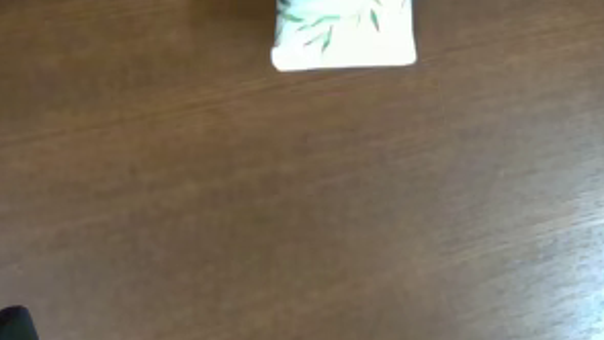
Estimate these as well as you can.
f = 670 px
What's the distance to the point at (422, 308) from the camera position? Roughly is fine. 0.33 m
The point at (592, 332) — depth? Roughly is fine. 0.35 m
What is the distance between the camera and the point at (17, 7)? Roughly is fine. 0.29 m
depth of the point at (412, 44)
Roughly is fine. 0.29 m
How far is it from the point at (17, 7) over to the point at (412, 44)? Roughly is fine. 0.17 m
